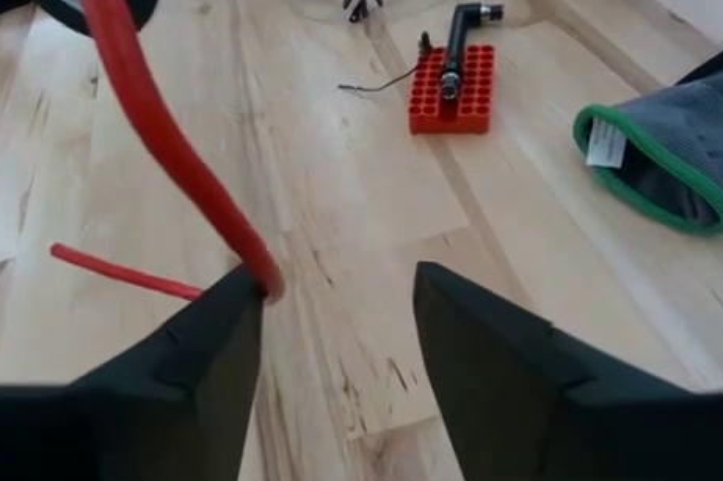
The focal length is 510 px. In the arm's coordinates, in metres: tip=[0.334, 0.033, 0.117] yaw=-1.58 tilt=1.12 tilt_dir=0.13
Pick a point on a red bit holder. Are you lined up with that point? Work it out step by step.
Red bit holder: pixel (474, 94)
Going straight down, the gripper lands at: (401, 454)
Offset right in the picture ≈ 0.070 m
Offset up in the picture ≈ 0.181 m
Picture right, in the arm's axes = (cos(yaw), sin(yaw)) = (cos(-1.58), sin(-1.58)) = (-0.009, -1.000)
Picture up, in the arm's axes = (-sin(yaw), cos(yaw)) = (1.000, -0.009)
Move = offset right * picture right + offset up * picture up = 0.070 * (-0.009, -1.000) + 0.181 * (1.000, -0.009) = (0.180, -0.072) m
New position = tip + move = (0.334, 0.033) + (0.180, -0.072) = (0.514, -0.039) m
Distance to move = sqrt(0.180^2 + (-0.072)^2) = 0.194 m
Lined up (within 0.02 m)? 0.194 >= 0.02, so no
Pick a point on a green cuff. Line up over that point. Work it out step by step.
Green cuff: pixel (657, 138)
Going straight down, the gripper lands at: (401, 454)
Offset right in the picture ≈ 0.132 m
Offset up in the picture ≈ 0.111 m
Picture right, in the arm's axes = (cos(yaw), sin(yaw)) = (cos(-1.58), sin(-1.58)) = (-0.009, -1.000)
Picture up, in the arm's axes = (-sin(yaw), cos(yaw)) = (1.000, -0.009)
Move = offset right * picture right + offset up * picture up = 0.132 * (-0.009, -1.000) + 0.111 * (1.000, -0.009) = (0.110, -0.133) m
New position = tip + move = (0.334, 0.033) + (0.110, -0.133) = (0.444, -0.100) m
Distance to move = sqrt(0.110^2 + (-0.133)^2) = 0.173 m
Lined up to begin with (within 0.02 m)? 0.173 >= 0.02, so no
